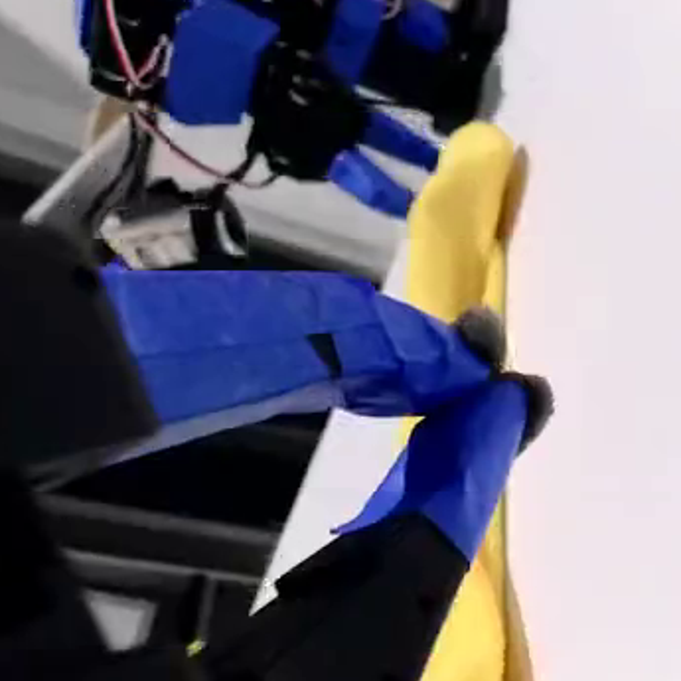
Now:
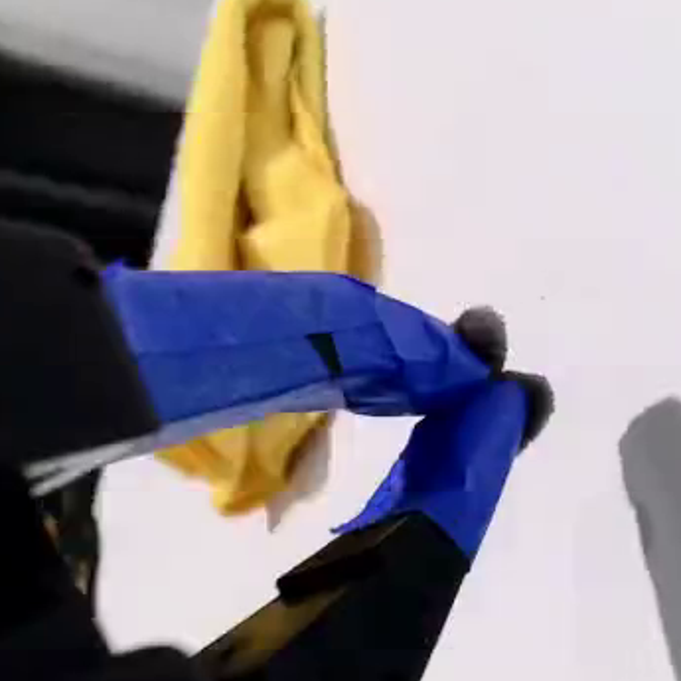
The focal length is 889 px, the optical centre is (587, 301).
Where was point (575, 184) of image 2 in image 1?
out of view
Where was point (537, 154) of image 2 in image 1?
out of view
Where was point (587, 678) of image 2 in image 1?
out of view
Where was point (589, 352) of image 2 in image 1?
out of view
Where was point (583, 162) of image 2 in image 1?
out of view
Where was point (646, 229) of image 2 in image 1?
out of view
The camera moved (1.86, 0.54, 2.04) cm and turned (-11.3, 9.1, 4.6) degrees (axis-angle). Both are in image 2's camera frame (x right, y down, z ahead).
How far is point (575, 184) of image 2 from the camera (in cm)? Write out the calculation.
Same point in image 1: out of view, so can't triangulate
Depth by eye ≈ 17.9 cm
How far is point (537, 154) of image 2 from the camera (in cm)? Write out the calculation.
Same point in image 1: out of view, so can't triangulate
Depth by eye ≈ 19.2 cm
